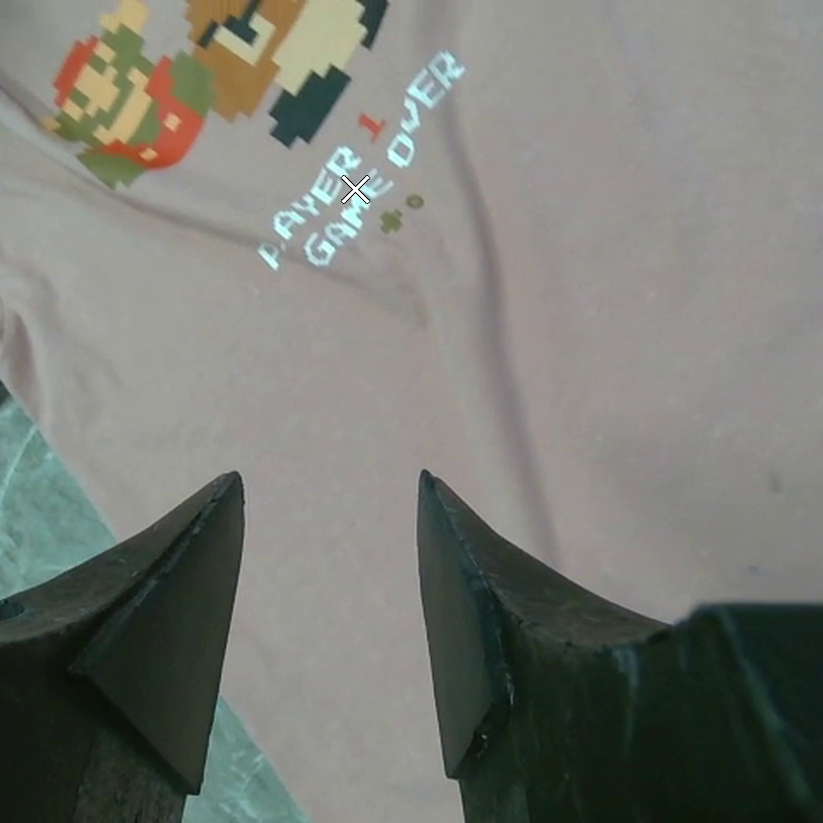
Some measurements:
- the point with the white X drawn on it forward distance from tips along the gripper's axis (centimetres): 18.6
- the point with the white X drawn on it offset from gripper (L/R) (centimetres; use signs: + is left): -0.6
